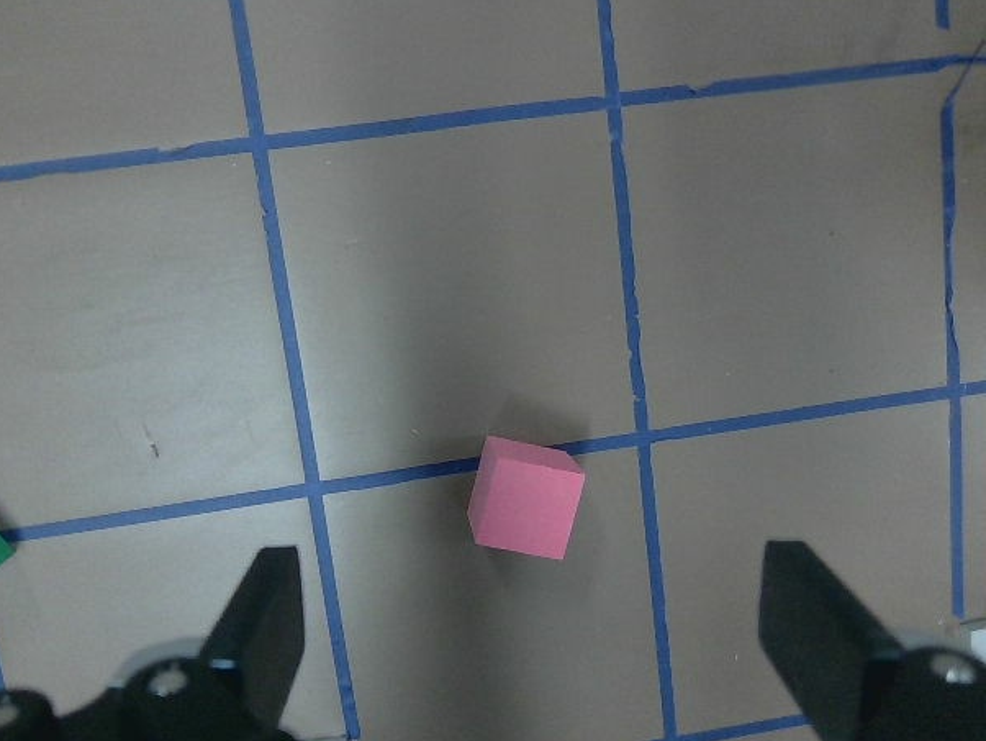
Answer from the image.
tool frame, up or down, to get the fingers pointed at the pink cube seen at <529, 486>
down
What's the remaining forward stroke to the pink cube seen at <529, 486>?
12.3in
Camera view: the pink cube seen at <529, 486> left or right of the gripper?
right
